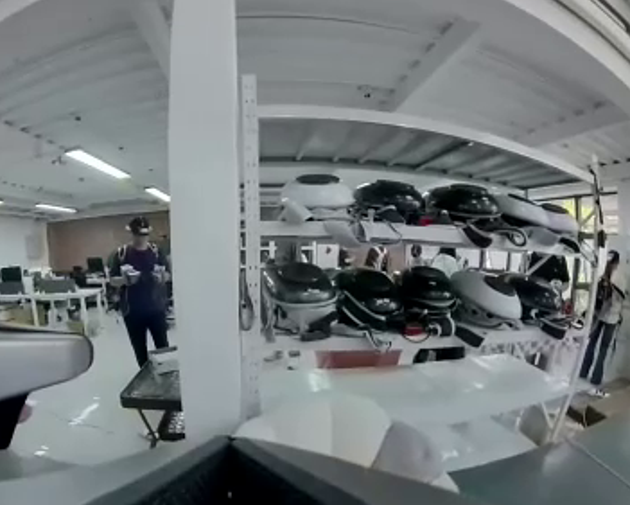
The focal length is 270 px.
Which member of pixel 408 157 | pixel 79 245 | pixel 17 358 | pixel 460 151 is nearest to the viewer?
pixel 17 358

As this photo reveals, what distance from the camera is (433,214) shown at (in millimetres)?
1101

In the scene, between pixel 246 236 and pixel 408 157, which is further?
pixel 408 157

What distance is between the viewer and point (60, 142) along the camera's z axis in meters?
2.42

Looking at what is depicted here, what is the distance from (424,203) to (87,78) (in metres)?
2.58

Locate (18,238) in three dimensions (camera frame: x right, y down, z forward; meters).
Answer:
(-5.601, -0.632, 3.351)

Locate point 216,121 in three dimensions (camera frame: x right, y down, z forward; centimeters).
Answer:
(-28.5, -42.3, 80.1)

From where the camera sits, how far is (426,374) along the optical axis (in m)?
1.55

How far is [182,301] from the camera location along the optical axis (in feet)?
2.51

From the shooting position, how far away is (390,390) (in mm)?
1353

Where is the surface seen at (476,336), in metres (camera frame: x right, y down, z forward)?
(0.643, 0.296, 1.016)

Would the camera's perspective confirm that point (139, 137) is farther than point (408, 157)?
Yes

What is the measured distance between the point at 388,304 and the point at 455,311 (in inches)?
15.82

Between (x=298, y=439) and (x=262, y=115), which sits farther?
(x=262, y=115)

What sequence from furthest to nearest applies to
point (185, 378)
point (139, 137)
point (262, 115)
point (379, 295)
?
point (139, 137)
point (379, 295)
point (262, 115)
point (185, 378)

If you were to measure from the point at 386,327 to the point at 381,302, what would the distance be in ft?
0.34

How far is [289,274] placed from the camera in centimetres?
106.8

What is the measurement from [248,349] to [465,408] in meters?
1.10

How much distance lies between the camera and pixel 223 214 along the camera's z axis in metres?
0.80

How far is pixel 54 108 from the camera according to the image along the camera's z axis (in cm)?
178.3

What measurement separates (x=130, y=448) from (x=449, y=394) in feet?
6.63

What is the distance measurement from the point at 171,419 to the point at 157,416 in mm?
562

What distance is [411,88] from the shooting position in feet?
7.36
